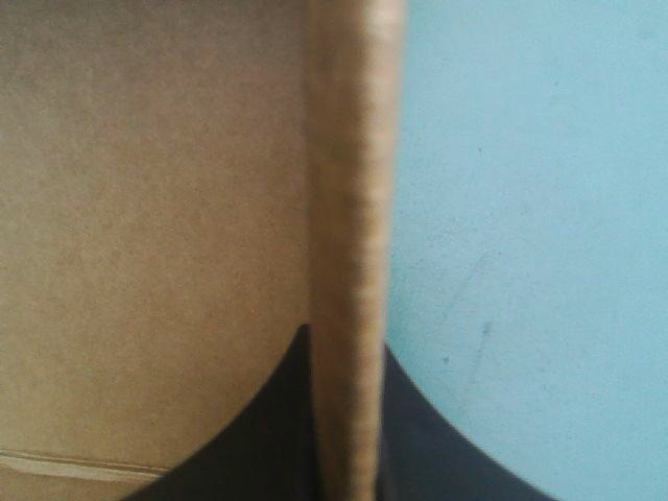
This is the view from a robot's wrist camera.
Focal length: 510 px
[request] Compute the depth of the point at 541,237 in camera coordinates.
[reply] 39.7 cm.
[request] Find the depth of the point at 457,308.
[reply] 38.8 cm.
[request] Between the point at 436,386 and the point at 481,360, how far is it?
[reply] 3.8 cm.
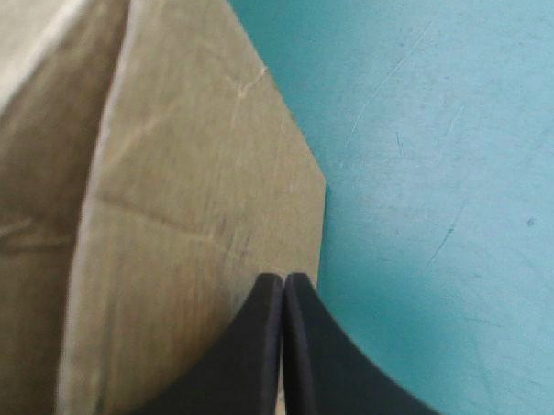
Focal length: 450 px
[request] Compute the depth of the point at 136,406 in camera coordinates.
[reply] 8.4 cm.
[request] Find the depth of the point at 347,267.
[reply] 24.4 cm.
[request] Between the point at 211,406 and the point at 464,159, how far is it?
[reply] 20.8 cm.
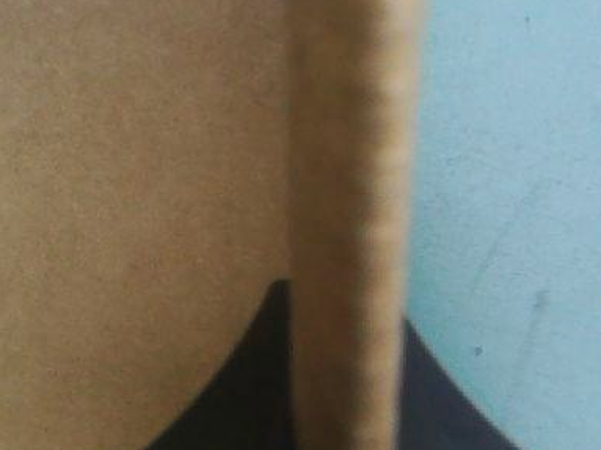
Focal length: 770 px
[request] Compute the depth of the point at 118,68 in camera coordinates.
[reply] 15.2 cm.
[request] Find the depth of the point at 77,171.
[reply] 16.0 cm.
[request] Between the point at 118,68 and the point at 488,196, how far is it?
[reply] 26.7 cm.
